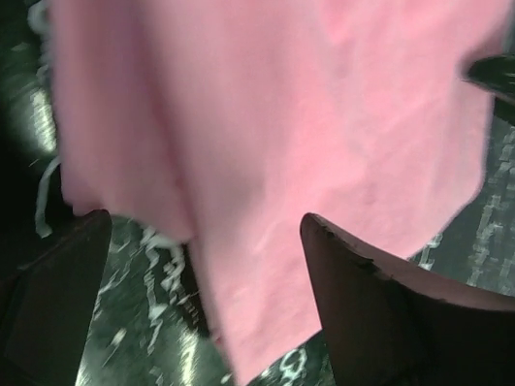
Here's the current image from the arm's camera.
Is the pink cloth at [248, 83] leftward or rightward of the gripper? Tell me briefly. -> Looks like right.
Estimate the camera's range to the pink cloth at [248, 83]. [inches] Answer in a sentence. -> It's 6.0 inches away.
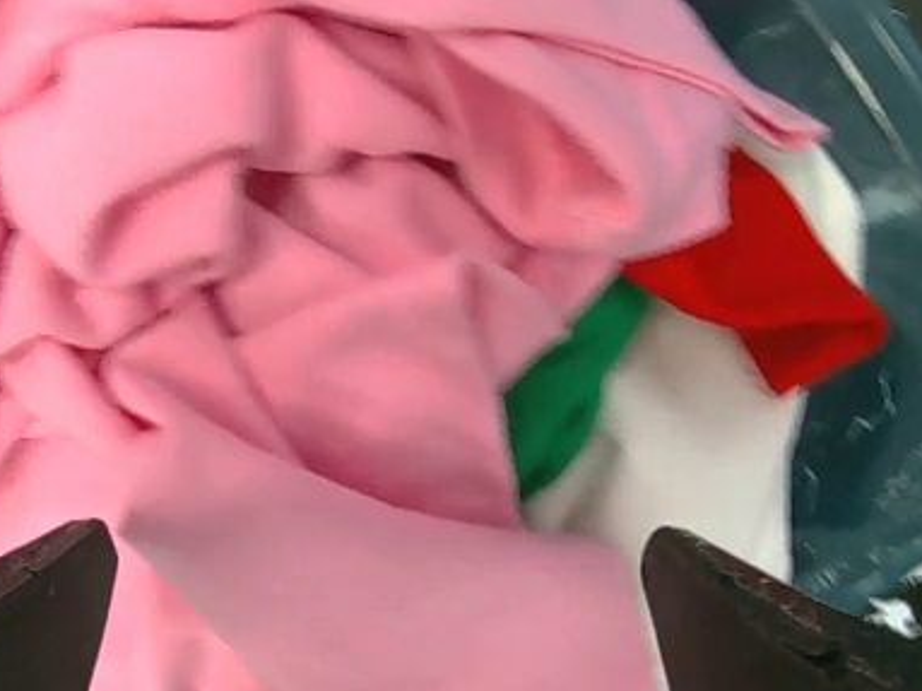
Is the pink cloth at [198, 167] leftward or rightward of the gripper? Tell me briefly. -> Looks like left.
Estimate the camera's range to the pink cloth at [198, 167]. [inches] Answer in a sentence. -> It's 6.1 inches away.
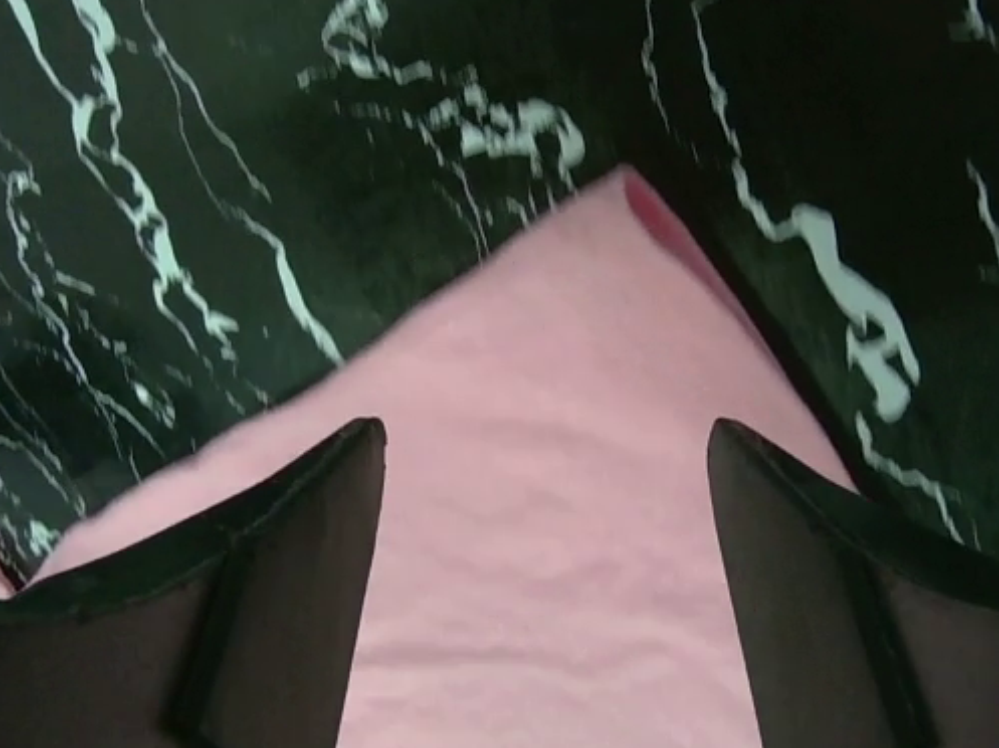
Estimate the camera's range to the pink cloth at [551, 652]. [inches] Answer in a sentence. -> It's 10.1 inches away.
